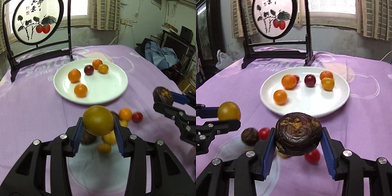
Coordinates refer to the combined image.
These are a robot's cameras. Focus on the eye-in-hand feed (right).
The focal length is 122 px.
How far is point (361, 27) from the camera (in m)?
0.715
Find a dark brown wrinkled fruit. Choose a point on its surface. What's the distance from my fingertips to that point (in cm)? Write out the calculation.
Where the fingertips would meet: at (300, 133), depth ≈ 12.9 cm
Dark brown wrinkled fruit: at (298, 134), depth ≈ 10.2 cm
Ahead = object depth - fingertip depth = 10.2 - 12.9 = -2.7 cm
Right of the fingertips ≈ -0.2 cm
Down from the fingertips ≈ -0.7 cm
Total distance = sqrt(ahead^2 + right^2 + down^2) = sqrt((-2.7)^2 + (-0.2)^2 + (-0.7)^2) = 2.8 cm
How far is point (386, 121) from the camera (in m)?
0.240
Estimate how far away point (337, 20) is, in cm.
85.6
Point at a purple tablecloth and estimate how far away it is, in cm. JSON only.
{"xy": [380, 129], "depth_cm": 22.8}
